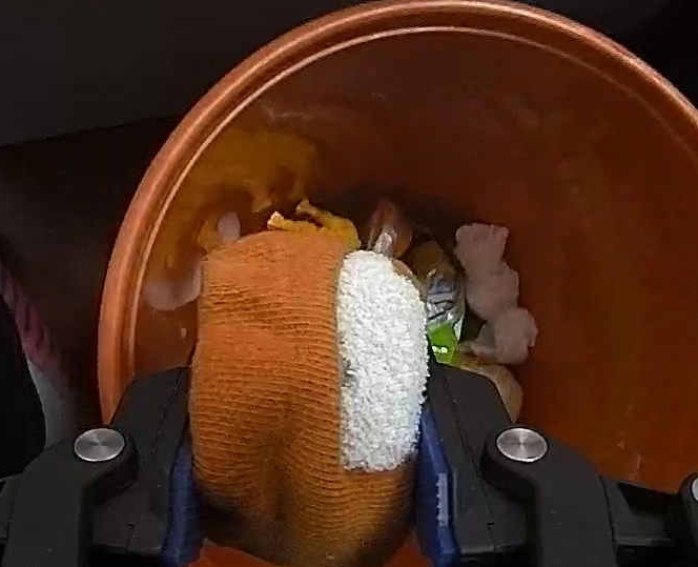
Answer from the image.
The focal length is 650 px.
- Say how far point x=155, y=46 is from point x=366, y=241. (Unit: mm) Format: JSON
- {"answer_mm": 165}
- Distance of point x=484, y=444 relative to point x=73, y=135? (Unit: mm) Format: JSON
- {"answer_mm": 442}
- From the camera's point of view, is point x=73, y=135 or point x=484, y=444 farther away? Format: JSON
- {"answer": "point x=73, y=135"}
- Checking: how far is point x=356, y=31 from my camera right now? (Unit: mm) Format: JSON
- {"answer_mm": 196}
